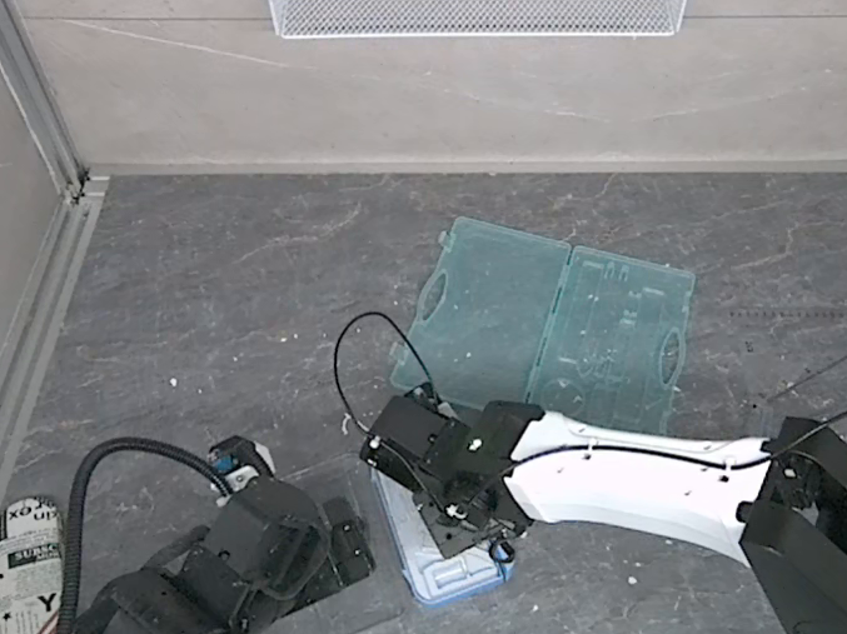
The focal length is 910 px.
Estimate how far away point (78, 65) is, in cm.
114.4
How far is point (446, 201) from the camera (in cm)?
120.0
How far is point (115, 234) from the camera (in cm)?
117.4
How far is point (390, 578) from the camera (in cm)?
85.2
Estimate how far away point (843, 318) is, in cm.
108.5
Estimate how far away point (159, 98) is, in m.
1.181
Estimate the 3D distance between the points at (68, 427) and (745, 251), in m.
0.822
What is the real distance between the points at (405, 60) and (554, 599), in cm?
64.9
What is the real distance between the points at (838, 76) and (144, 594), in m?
1.000
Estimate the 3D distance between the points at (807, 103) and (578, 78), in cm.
30.9
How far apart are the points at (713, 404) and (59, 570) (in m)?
0.689
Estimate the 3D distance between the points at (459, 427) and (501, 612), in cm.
25.3
